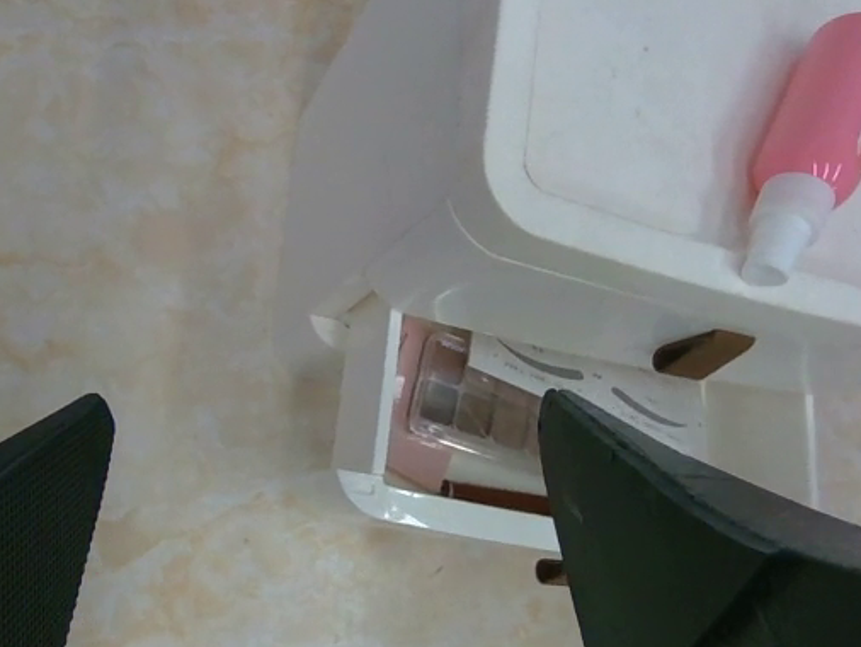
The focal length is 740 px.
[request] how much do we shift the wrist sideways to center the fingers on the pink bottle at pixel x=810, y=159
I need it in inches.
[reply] right 6.5
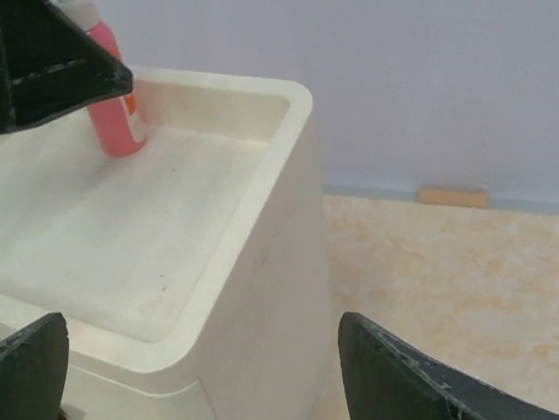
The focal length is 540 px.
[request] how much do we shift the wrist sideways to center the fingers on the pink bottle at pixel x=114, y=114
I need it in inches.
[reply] left 2.5
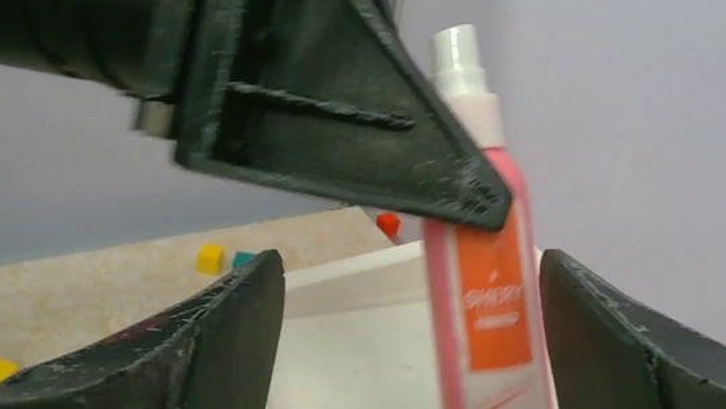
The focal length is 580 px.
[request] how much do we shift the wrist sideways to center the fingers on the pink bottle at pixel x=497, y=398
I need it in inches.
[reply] right 0.9
